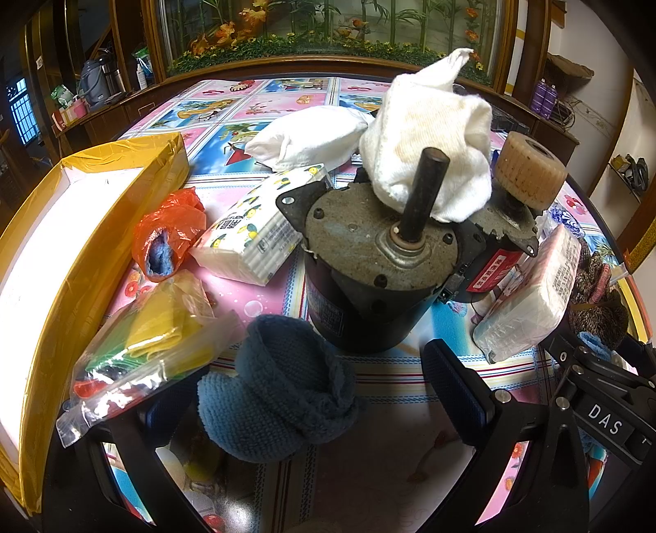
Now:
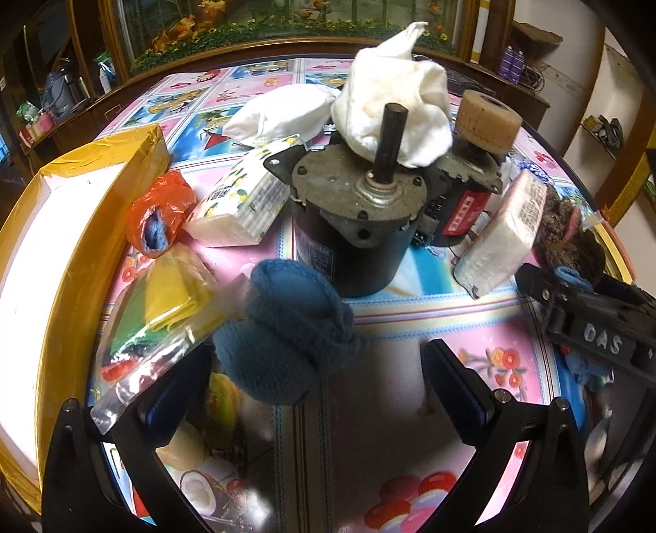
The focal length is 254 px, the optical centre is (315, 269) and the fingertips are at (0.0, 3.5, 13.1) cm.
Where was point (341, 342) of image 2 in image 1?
[334, 417]
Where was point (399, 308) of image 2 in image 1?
[408, 368]
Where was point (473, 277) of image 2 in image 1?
[493, 342]
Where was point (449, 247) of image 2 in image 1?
[471, 304]
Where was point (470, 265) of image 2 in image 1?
[492, 330]
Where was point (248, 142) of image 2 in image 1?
[271, 164]
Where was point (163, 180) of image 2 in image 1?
[175, 198]
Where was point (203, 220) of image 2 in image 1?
[209, 250]
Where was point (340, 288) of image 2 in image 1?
[347, 344]
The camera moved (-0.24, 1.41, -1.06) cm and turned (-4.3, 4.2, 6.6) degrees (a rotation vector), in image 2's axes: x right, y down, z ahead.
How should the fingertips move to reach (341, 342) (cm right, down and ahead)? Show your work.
In image 1: (334, 417)
Lens distortion: too large to triangulate
Estimated depth ≈ 7.8 cm
Right of the camera = (x - centre x) · depth / focal length = (341 - 315) · 7.8 / 254 = 0.8 cm
Down from the camera = (y - centre y) · depth / focal length = (342 - 269) · 7.8 / 254 = 2.2 cm
From the fingertips = (right, down, depth) - fingertips = (0.8, 2.2, 7.8) - (0.0, 3.5, 13.1) = (0.8, -1.3, -5.3) cm
Between the fingers? no
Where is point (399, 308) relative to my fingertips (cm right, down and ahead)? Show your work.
In image 1: (408, 368)
Lens distortion: too large to triangulate
Estimated depth ≈ 12.4 cm
Right of the camera ≈ 4.3 cm
Down from the camera ≈ 2.0 cm
From the fingertips = (right, down, depth) - fingertips = (4.3, 2.0, 12.4) - (0.0, 3.5, 13.1) = (4.3, -1.5, -0.7) cm
Between the fingers? maybe
